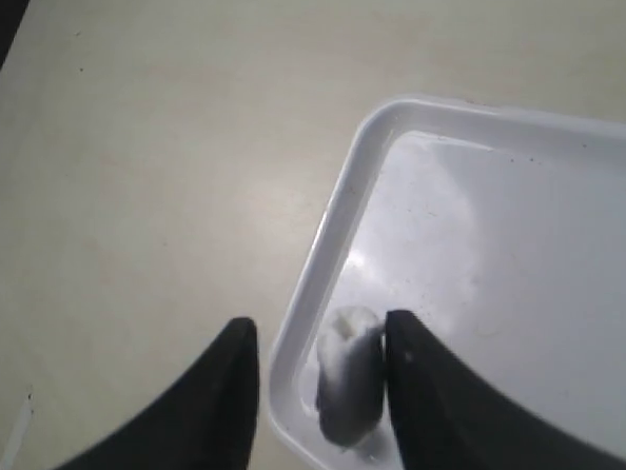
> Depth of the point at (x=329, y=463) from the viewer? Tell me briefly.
10.1 in from the camera.
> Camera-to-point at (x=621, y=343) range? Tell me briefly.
About 7.8 in from the camera.
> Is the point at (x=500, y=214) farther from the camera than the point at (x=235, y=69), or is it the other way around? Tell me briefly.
Farther: the point at (x=235, y=69)
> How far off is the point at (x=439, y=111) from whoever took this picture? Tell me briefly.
10.2 in.
